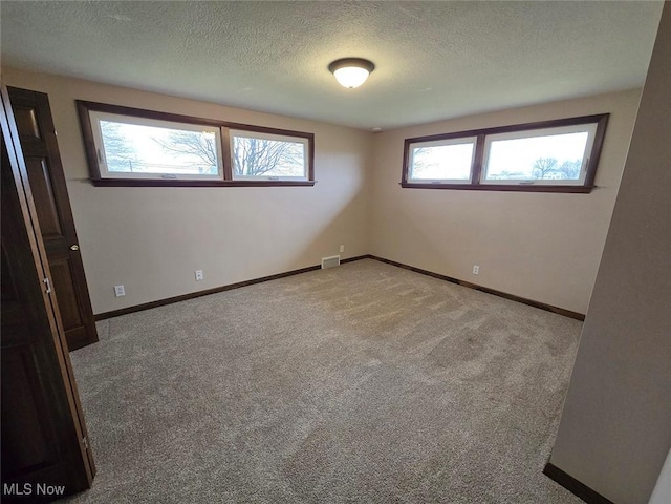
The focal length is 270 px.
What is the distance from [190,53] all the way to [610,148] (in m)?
3.82

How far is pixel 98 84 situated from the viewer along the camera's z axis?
8.24 ft

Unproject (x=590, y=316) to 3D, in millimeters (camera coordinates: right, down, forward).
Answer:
(1117, 282, 1188)

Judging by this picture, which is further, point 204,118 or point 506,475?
point 204,118

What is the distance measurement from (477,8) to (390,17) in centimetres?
44

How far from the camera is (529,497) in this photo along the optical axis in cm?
128

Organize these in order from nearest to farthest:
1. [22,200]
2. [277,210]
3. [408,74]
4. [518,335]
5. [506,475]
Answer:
[22,200] → [506,475] → [408,74] → [518,335] → [277,210]

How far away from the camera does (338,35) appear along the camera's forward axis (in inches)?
65.7

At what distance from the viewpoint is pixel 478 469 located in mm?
1396

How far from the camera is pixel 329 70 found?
2.17 m

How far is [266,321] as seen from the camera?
9.42 ft

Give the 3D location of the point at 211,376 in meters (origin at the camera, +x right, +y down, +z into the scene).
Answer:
(-0.94, 0.94, 2.05)

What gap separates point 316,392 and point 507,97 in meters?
3.32

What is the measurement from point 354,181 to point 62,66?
3.67 metres

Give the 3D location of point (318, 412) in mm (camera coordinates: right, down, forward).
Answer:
(-111, 1028, 1744)

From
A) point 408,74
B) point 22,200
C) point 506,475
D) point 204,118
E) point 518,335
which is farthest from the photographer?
point 204,118

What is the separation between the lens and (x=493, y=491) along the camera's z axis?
1297 mm

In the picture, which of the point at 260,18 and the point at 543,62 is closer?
the point at 260,18

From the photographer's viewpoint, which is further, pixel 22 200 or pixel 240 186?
pixel 240 186

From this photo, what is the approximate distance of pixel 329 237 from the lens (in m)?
4.71

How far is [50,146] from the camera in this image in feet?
6.63

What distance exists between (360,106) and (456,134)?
4.93ft

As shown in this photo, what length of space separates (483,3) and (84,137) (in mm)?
3297
